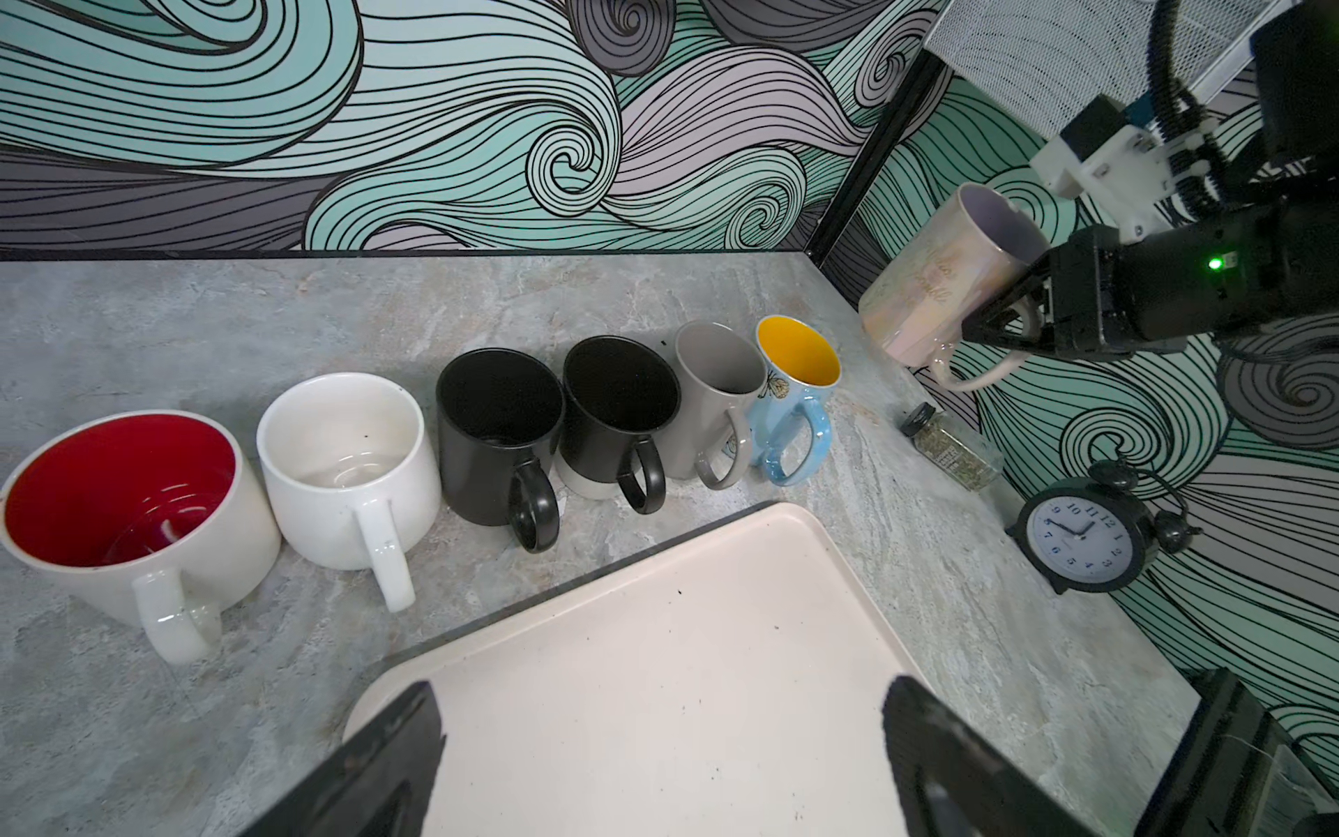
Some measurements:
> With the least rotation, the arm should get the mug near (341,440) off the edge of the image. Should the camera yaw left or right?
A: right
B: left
A
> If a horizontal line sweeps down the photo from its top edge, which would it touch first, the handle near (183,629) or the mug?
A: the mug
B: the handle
A
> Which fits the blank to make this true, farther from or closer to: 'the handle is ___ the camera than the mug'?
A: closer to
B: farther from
A
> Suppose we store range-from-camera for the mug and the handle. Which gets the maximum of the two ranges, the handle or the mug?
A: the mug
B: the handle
A
